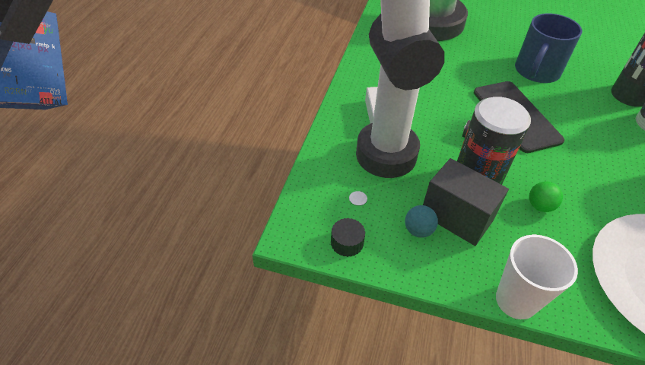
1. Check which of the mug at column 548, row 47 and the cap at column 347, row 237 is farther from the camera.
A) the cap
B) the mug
B)
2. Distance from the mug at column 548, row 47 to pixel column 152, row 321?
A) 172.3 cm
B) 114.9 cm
B)
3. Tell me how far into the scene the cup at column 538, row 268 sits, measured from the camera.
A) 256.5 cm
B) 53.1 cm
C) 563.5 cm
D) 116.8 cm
B)
